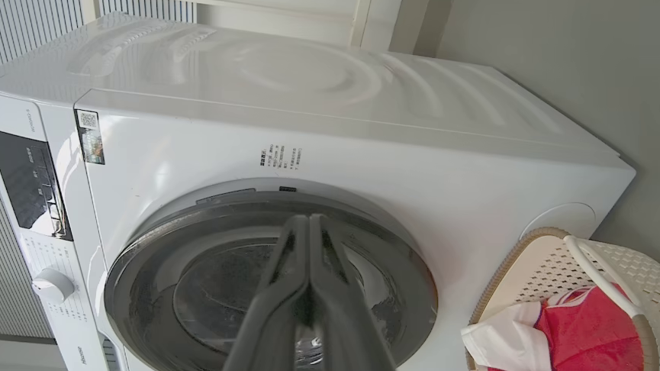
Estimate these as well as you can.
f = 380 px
the depth at the point at (533, 144)?

487 mm

checking depth order, the point at (506, 331) or the point at (117, 97) nearer the camera?

the point at (117, 97)

If you measured from the camera, how much farther would the point at (227, 259) be than the point at (90, 79)?

100 mm

distance the point at (59, 156) and the point at (90, 79)

104 mm

Now find how far the point at (506, 331) is from the point at (279, 176).

397 mm

